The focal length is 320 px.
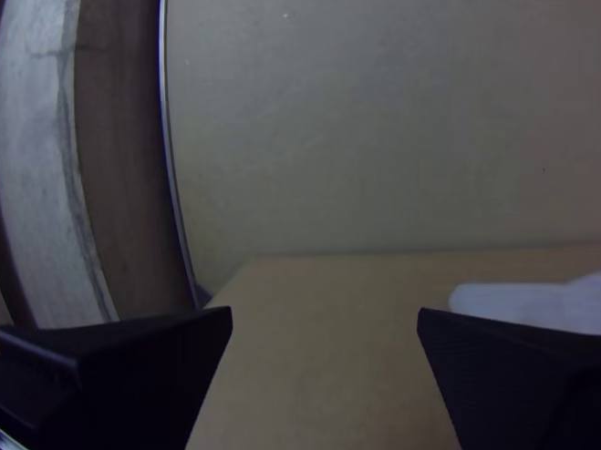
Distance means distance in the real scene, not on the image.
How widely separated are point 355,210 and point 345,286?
7.45 inches

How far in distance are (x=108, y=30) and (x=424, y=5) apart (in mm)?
603

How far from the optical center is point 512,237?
19.94 inches

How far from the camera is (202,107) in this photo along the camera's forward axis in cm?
58.2

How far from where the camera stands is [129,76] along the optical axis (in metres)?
0.53

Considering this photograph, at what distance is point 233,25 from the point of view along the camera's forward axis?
0.52 m

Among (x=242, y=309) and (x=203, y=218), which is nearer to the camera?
(x=242, y=309)

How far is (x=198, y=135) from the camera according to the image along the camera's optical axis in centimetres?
59.9

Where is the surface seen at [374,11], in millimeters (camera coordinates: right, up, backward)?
(125, 390, -464)

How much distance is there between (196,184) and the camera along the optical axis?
0.63 meters

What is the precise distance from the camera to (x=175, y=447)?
61mm

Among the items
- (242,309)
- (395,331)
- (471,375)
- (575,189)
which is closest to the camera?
(471,375)

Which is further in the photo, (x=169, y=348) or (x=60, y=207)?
(x=60, y=207)

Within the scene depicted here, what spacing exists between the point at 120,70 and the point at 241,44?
250mm

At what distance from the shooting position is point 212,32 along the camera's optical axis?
535 millimetres

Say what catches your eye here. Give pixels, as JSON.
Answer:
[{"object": "cloth", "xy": [583, 303]}]

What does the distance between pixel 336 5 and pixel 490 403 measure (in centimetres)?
61.3

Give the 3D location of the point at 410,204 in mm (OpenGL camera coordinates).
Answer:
(197, 38, -544)
